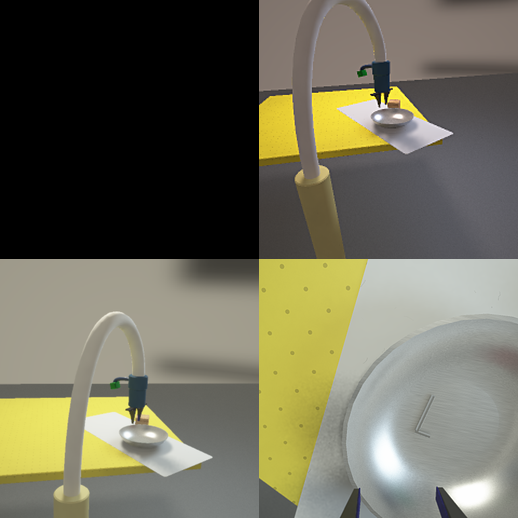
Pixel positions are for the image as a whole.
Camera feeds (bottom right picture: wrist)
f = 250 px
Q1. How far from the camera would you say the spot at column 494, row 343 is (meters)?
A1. 0.184 m

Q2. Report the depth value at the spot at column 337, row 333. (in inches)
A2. 7.8 in

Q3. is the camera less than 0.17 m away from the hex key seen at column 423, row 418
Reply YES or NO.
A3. NO

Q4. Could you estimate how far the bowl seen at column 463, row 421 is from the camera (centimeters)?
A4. 21.7 cm

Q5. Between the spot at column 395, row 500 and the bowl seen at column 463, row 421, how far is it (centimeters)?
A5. 8.8 cm

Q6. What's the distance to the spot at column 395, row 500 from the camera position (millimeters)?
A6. 214 mm

